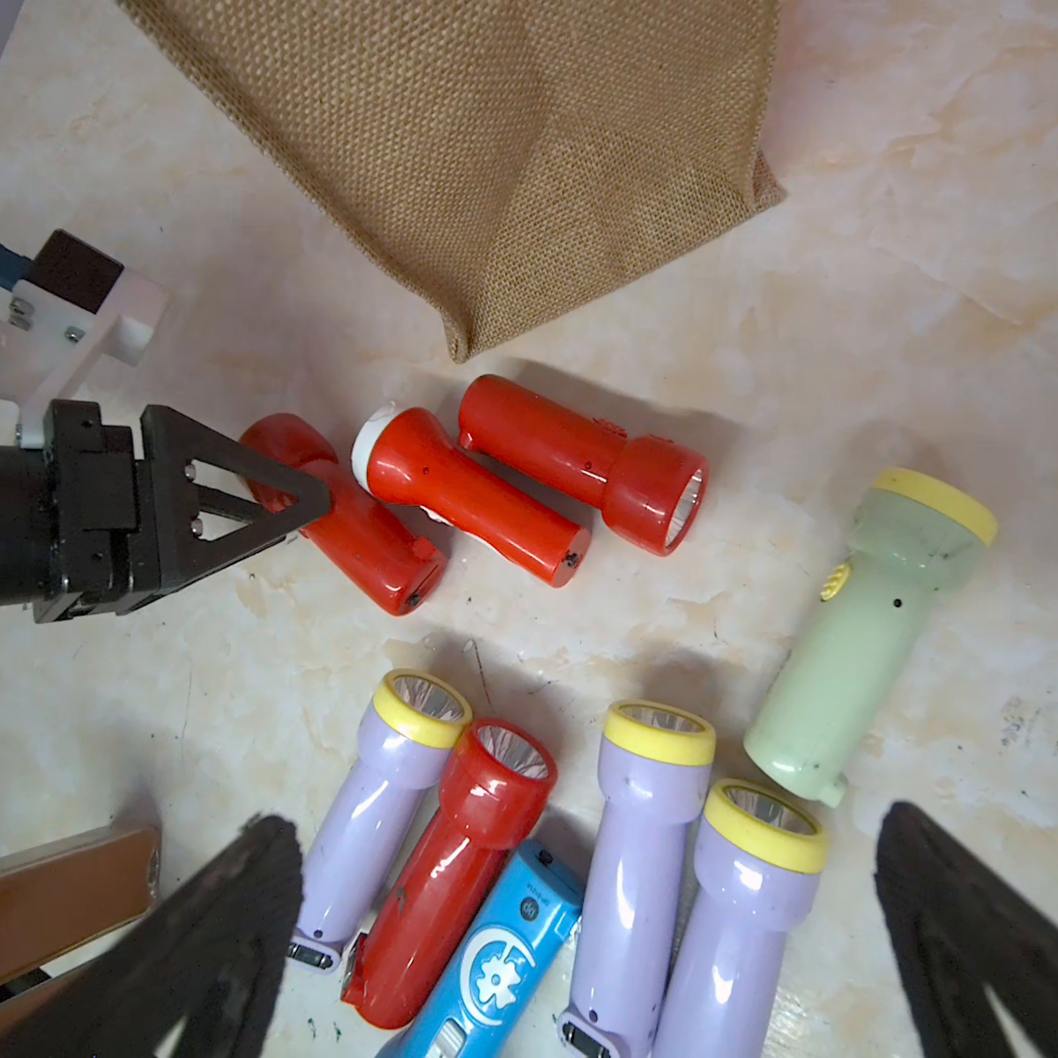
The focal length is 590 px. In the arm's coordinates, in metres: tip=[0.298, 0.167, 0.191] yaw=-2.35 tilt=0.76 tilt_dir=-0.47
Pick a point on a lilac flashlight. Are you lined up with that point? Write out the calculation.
Lilac flashlight: pixel (659, 743)
Spot straight below the gripper: (691, 747)
Offset right in the image ~ -0.013 m
Offset up in the image ~ 0.001 m
Image right, in the arm's axes = (cos(yaw), sin(yaw)) = (cos(-2.35), sin(-2.35)) = (-0.703, -0.711)
Image up, in the arm's axes = (-sin(yaw), cos(yaw)) = (0.711, -0.703)
Move = offset right * image right + offset up * image up = -0.013 * (-0.703, -0.711) + 0.001 * (0.711, -0.703) = (0.010, 0.009) m
Target = tip + move = (0.298, 0.167) + (0.010, 0.009) = (0.308, 0.176) m
Distance to move = sqrt(0.010**2 + 0.009**2) = 0.013 m
Lined up (within 0.02 m)? 0.013 < 0.02, so yes
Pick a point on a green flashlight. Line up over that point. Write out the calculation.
Green flashlight: pixel (923, 531)
Spot straight below the gripper: (691, 747)
Offset right in the image ~ 0.087 m
Offset up in the image ~ 0.074 m
Image right, in the arm's axes = (cos(yaw), sin(yaw)) = (cos(-2.35), sin(-2.35)) = (-0.703, -0.711)
Image up, in the arm's axes = (-sin(yaw), cos(yaw)) = (0.711, -0.703)
Move = offset right * image right + offset up * image up = 0.087 * (-0.703, -0.711) + 0.074 * (0.711, -0.703) = (-0.009, -0.114) m
Target = tip + move = (0.298, 0.167) + (-0.009, -0.114) = (0.289, 0.053) m
Distance to move = sqrt((-0.009)**2 + (-0.114)**2) = 0.114 m
Lined up before moving (within 0.02 m)? 0.114 >= 0.02, so no
